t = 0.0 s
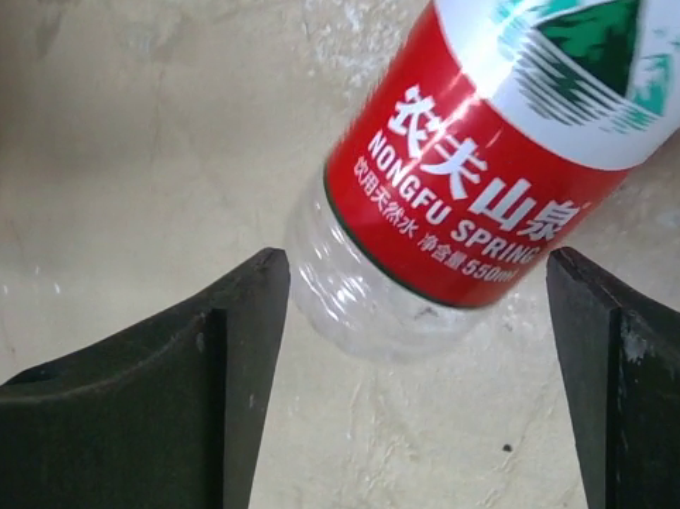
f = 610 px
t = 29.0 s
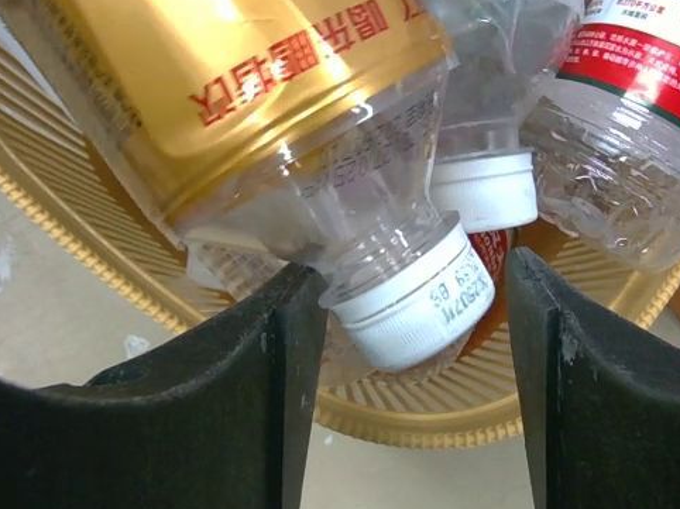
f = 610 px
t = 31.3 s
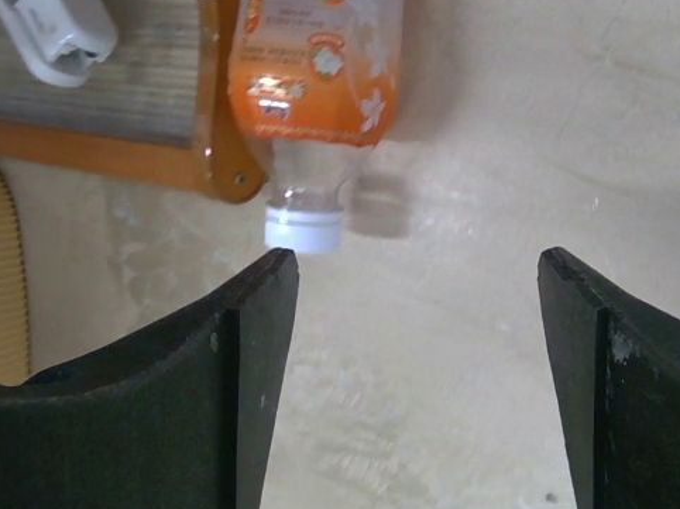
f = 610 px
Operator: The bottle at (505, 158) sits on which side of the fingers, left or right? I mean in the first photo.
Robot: To grasp the bottle at (505, 158), the jaws have to slide right.
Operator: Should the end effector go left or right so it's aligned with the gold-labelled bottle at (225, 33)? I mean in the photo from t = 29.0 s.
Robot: With the gripper as reference, the gold-labelled bottle at (225, 33) sits to the left.
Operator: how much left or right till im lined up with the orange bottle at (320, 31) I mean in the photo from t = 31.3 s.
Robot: The TCP must translate sideways to align with the orange bottle at (320, 31), by 3.3 cm left.
